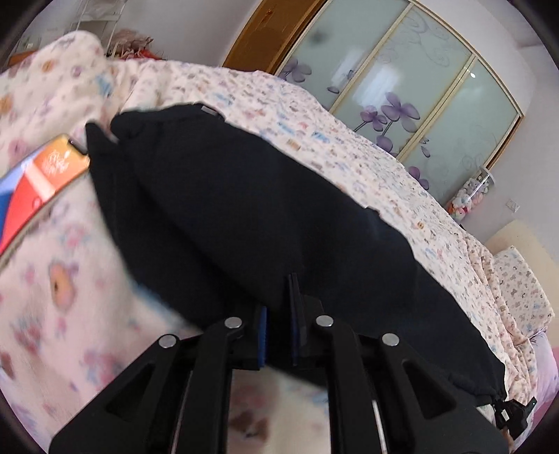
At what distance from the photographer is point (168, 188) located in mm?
129

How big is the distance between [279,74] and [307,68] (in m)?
0.313

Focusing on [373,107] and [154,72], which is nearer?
[154,72]

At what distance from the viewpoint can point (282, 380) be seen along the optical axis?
97 mm

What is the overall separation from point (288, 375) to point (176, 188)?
137 mm

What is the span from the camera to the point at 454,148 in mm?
1547

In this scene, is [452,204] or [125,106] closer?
[125,106]

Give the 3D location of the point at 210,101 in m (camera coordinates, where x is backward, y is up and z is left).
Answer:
(-0.342, 0.241, 0.130)

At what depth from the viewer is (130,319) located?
80 mm

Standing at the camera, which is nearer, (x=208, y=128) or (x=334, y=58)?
(x=208, y=128)

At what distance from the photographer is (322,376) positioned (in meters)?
0.108

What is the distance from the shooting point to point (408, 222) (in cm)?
48.7

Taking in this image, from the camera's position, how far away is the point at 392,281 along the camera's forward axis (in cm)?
15.9

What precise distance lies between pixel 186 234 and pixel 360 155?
2.370 ft

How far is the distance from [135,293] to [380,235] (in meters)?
0.198

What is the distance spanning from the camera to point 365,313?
0.137 metres

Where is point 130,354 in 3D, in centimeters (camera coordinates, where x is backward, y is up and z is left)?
(-6.9, -5.9, 7.0)
